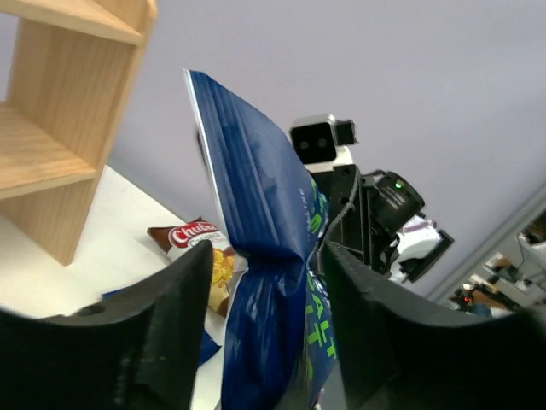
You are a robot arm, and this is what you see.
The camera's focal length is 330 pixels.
> Quick one: pixel x=432, y=158 nearer the lens than pixel x=61, y=143?
no
> distance from camera to pixel x=376, y=342?
7.9 cm
> Find the distance between pixel x=363, y=267 and the camera.
11.1 cm
> how about pixel x=101, y=97, is it farther than 37 cm from the camera
yes
> Distance from camera: which is greater, pixel x=14, y=278 or pixel x=485, y=292?
pixel x=485, y=292
> How far apart, point to point, are pixel x=485, y=292 and pixel x=376, y=342?
138.9 cm
